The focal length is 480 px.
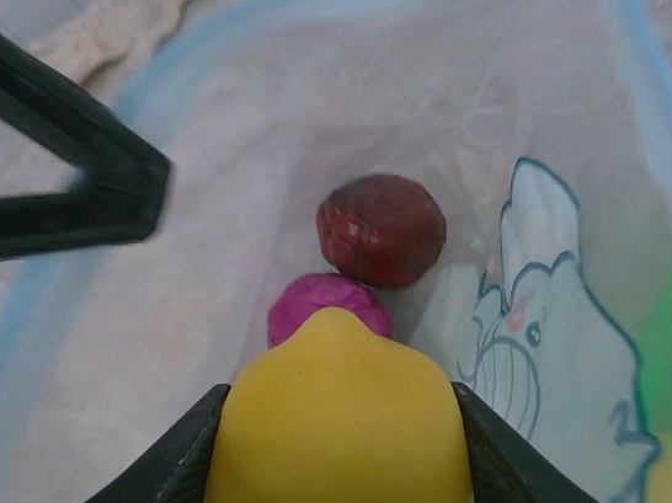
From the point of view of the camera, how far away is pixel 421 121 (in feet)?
1.284

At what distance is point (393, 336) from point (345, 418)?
0.877 ft

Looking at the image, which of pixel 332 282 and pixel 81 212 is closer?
pixel 81 212

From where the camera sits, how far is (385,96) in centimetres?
40.8

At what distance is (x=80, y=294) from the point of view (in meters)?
0.396

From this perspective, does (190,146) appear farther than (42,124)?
Yes

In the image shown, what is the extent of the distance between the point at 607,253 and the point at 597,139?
9.1cm

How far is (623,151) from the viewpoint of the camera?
0.345 metres

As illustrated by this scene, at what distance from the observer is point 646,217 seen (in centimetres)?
32.5

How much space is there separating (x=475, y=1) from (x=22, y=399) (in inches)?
19.96

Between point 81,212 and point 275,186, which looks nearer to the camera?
point 81,212

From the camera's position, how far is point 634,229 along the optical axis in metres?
0.323

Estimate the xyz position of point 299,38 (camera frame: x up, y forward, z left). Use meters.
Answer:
(0.205, 0.456, 0.035)

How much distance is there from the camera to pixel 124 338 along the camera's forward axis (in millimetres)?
371

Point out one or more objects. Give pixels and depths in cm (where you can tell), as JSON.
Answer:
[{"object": "cartoon elephant", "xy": [559, 308]}, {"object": "yellow toy", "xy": [337, 394], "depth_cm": 7.1}, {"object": "purple toy", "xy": [316, 289], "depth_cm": 28.6}, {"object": "white glove", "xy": [116, 25], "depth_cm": 50.5}, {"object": "maroon toy", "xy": [380, 231], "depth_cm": 28.8}]

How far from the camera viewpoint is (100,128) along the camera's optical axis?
0.256ft

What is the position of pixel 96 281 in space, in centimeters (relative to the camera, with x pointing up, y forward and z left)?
(-2.5, 39.8, 20.0)

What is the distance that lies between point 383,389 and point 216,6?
53.0cm
